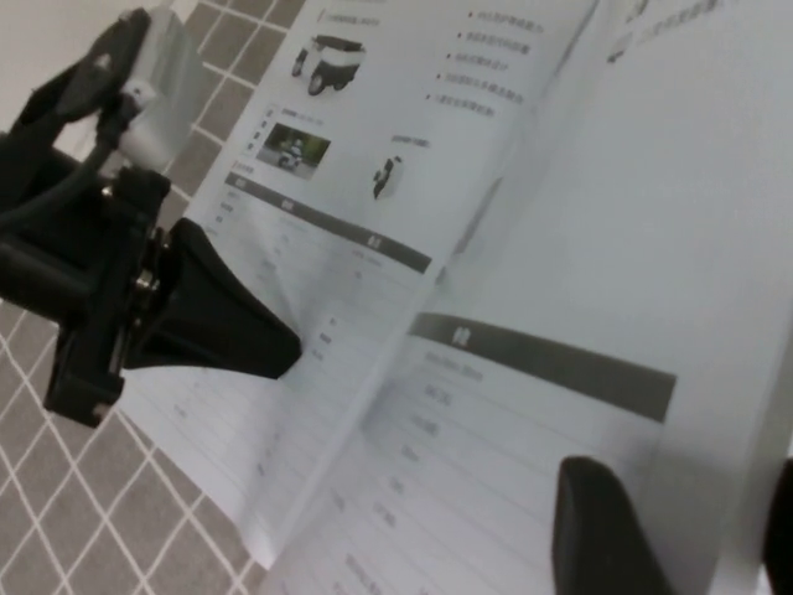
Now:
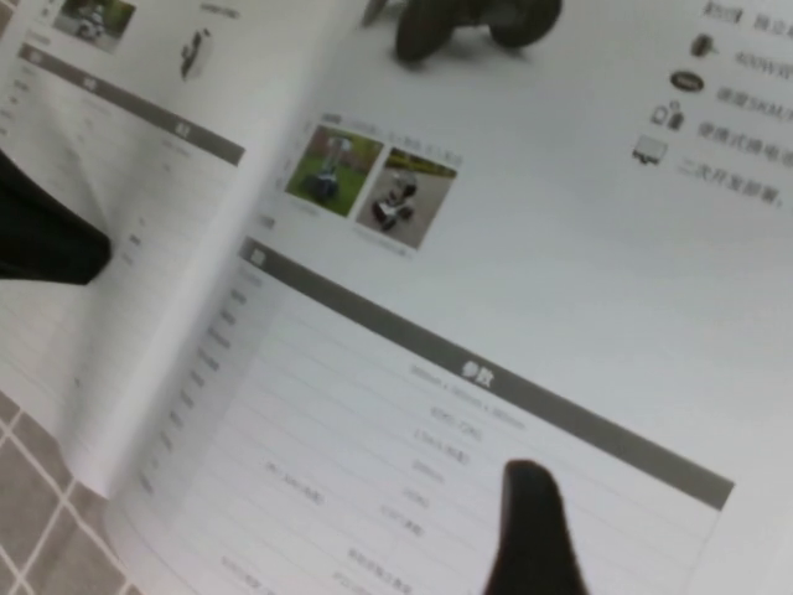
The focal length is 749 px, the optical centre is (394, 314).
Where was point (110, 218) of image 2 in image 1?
[301, 320]
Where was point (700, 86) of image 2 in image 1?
out of view
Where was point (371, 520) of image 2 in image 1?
out of view
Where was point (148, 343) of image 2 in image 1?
[331, 433]
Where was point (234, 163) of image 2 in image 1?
[421, 270]
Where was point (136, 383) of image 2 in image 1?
[318, 471]
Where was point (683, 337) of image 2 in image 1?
out of view
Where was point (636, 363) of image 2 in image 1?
out of view
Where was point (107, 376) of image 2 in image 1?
[291, 462]
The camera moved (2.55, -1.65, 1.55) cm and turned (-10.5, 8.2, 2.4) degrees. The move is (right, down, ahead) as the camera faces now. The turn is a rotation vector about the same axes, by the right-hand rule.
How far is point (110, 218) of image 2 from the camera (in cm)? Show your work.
Same point in image 1: (301, 320)
Lens distortion: small
Without the rotation = (301, 320) rotated by (10.5, -8.2, -2.4) degrees = (184, 186)
Disparity in x = 184 - 110 = 74 px
Pixels from centre = 184 - 394 = -210 px
Depth = (focal length * move right - pixels from centre * move ahead) / disparity = (749 * 2.55 - (-210) * 1.55) / 74 = (1909.95 - (-325.5)) / 74 = 2235.45 / 74 = 30.2 cm
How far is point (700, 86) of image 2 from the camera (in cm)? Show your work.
Same point in image 1: out of view, so can't triangulate
Depth ≈ 20.6 cm
